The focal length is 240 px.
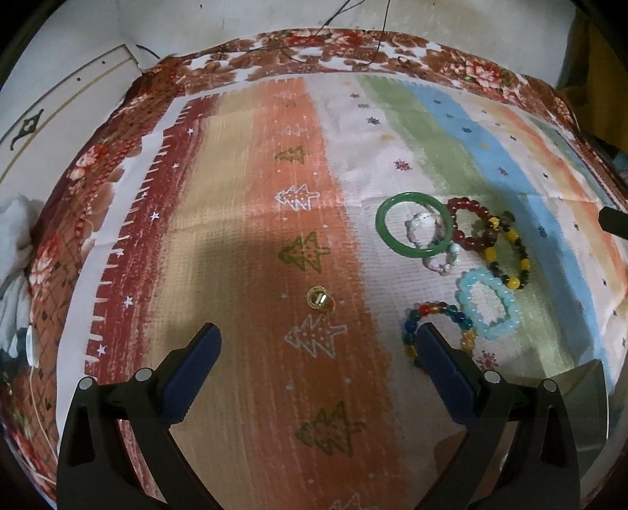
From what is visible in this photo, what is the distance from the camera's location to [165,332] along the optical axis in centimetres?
16.1

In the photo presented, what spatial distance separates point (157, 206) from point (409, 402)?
0.316 m

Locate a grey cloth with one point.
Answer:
[12, 243]

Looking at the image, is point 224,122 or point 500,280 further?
point 224,122

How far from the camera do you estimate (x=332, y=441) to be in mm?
121

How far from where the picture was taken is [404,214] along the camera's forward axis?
22.6 cm

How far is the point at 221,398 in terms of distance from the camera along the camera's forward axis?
137mm

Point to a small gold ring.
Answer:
(318, 297)

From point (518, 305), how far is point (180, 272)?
32.2 centimetres

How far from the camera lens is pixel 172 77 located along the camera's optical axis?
480mm

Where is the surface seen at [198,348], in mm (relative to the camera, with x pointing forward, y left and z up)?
(82, 47, -35)

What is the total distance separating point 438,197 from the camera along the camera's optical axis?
0.241 m

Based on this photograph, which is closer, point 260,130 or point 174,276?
point 174,276

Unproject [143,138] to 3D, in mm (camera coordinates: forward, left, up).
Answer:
(324, 331, 229)

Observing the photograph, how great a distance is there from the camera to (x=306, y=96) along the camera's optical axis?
36.9 cm

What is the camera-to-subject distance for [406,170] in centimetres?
26.2

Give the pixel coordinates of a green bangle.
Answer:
[412,230]

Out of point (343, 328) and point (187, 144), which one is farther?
point (187, 144)

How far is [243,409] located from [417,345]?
0.118 m

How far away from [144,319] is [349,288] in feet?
0.584

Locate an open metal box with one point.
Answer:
(585, 408)
